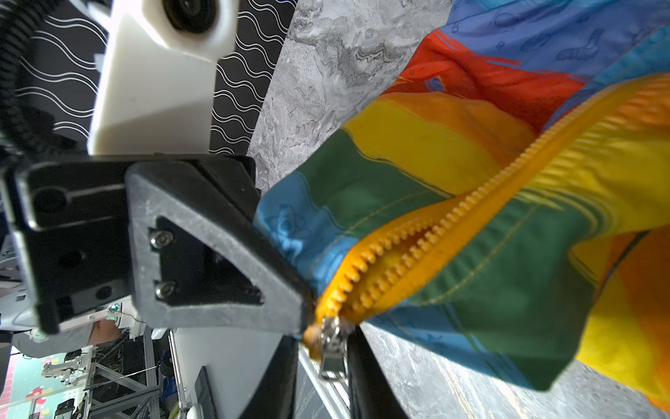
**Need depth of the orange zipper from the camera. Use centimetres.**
~7.4 centimeters.

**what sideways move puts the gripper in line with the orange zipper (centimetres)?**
1.5 centimeters to the right.

